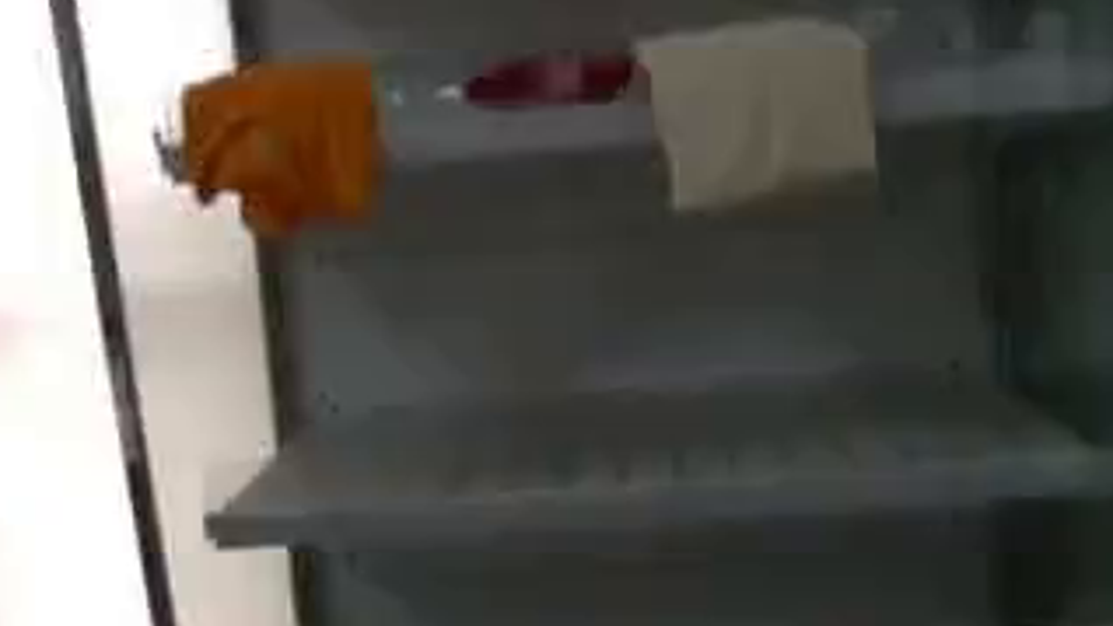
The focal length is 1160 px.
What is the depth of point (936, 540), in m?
1.492
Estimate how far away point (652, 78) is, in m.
1.059
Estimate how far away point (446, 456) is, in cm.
129.0
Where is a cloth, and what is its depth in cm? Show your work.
Pixel: (761, 89)
Opposite edges: (659, 127), (870, 95)
Size in the image = √((870 − 659)² + (127 − 95)²) = 213 px
Actual size ≈ 19.4 cm
Distance from the camera = focal length × actual size ÷ size in the image = 1160 × 19.4 ÷ 213 = 105.7 cm
